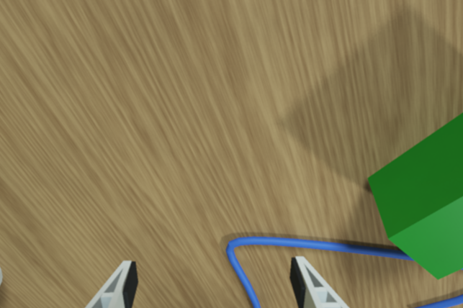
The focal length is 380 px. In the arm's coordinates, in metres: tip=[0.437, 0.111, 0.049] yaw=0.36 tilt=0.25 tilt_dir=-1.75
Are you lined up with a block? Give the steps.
Block: at (434, 197)
Going straight down, the gripper lands at: (234, 123)
Error right in the image ≈ 0.093 m
Error up in the image ≈ -0.011 m
Image right, in the arm's axes = (cos(yaw), sin(yaw)) = (cos(0.36), sin(0.36)) = (0.936, 0.352)
Image up, in the arm's axes = (-sin(yaw), cos(yaw)) = (-0.352, 0.936)
Move = error right × image right + error up × image up = 0.093 × (0.936, 0.352) + (-0.011) × (-0.352, 0.936) = (0.091, 0.022) m
Goal = tip + move = (0.437, 0.111) + (0.091, 0.022) = (0.528, 0.133) m
Length of the move = √(0.091² + 0.022²) = 0.094 m
Lined up (within 0.02 m)? 0.094 ≥ 0.02, so no
